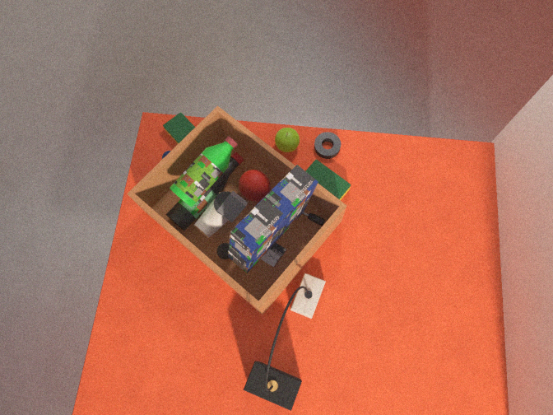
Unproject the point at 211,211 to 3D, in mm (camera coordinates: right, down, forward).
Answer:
(-155, 9, 1067)

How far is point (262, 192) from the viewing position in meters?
1.077

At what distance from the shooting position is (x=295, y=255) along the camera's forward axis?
1.087 metres

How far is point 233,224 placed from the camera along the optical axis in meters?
1.118

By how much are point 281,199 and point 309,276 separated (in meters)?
0.220

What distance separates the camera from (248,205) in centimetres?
113.3

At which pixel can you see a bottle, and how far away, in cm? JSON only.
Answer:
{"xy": [203, 172], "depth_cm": 101.7}

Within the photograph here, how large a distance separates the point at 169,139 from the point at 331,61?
3.486ft

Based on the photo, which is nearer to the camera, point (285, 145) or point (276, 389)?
point (276, 389)

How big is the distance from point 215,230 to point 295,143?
300 millimetres

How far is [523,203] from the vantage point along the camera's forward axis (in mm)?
976

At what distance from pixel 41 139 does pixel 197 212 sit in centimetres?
117.9

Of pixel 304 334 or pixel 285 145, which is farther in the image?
pixel 285 145

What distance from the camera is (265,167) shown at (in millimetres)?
1165

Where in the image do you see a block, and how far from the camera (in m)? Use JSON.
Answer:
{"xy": [232, 207], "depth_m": 1.001}

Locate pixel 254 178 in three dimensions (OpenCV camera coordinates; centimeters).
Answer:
(-5.2, -7.0, 107.0)

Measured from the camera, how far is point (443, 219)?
1.106m

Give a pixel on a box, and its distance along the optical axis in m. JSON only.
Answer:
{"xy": [271, 218], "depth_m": 0.903}

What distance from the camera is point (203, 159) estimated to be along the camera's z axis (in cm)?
102.2

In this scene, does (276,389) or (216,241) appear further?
(216,241)
